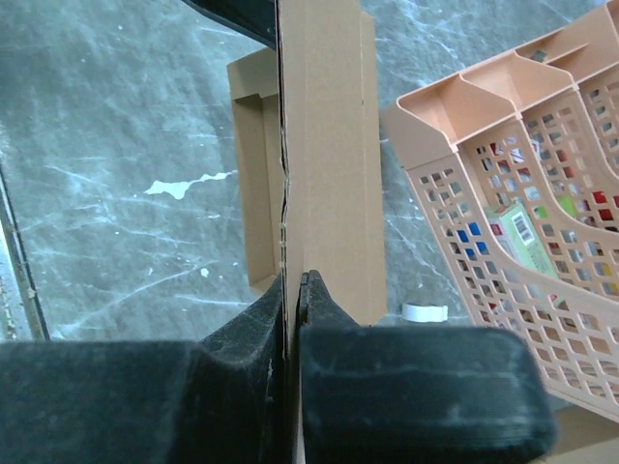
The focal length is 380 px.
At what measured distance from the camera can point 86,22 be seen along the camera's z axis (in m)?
0.332

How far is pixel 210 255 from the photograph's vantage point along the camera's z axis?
0.352 metres

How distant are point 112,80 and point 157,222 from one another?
132 millimetres

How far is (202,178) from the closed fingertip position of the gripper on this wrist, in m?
0.238

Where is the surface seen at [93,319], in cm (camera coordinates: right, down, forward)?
(-19.1, 7.7, 32.3)

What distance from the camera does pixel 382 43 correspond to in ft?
1.356

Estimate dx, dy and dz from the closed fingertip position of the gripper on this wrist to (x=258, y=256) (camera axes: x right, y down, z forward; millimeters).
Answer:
(-50, 8, 200)

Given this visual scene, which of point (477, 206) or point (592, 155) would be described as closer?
point (477, 206)

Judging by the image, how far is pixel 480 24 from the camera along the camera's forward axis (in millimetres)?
451

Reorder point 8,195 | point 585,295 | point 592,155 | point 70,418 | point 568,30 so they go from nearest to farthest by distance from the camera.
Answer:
point 70,418, point 585,295, point 8,195, point 592,155, point 568,30

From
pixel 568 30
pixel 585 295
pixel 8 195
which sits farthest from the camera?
pixel 568 30

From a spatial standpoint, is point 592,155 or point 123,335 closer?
point 123,335

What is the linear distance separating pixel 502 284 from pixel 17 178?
0.439m

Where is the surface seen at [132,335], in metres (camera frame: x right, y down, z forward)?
(-0.161, 0.094, 0.331)

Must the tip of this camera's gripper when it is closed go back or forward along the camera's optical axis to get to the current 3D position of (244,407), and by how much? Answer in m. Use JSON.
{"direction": "back", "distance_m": 0.097}

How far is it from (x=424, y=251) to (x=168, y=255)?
0.262 meters

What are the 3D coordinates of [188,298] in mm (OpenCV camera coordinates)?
(-117, 63, 345)

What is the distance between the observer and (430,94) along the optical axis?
16.38 inches

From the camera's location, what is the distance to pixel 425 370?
0.104ft

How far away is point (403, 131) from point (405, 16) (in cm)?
14.9

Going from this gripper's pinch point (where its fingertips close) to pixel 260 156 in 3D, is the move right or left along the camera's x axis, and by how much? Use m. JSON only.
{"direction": "left", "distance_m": 0.046}

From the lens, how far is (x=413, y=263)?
41.2 centimetres

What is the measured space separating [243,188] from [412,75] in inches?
9.30

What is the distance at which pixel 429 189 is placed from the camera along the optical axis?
395mm

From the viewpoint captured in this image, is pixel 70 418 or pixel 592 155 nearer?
pixel 70 418

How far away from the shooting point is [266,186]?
1.110 feet

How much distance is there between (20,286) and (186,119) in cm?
19.7
